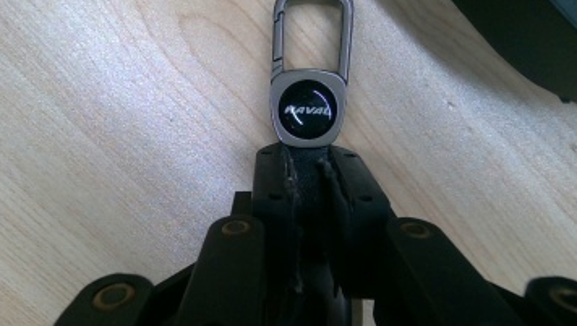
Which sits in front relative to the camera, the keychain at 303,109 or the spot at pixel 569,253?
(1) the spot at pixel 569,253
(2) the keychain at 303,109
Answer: (2) the keychain at 303,109
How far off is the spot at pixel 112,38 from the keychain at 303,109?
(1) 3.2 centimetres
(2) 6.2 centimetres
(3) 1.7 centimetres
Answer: (2) 6.2 centimetres
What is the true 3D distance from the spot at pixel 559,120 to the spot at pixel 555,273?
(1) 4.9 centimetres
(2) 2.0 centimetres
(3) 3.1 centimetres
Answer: (1) 4.9 centimetres
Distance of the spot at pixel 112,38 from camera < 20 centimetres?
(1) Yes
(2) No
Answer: (1) Yes
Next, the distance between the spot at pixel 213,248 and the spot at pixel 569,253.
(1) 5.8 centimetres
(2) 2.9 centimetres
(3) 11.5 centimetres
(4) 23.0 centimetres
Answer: (3) 11.5 centimetres
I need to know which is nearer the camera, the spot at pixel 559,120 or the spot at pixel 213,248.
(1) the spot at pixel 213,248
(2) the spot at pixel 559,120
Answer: (1) the spot at pixel 213,248
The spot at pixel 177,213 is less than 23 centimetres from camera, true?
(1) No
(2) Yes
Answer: (2) Yes
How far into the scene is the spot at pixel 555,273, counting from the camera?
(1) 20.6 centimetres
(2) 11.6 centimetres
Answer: (2) 11.6 centimetres
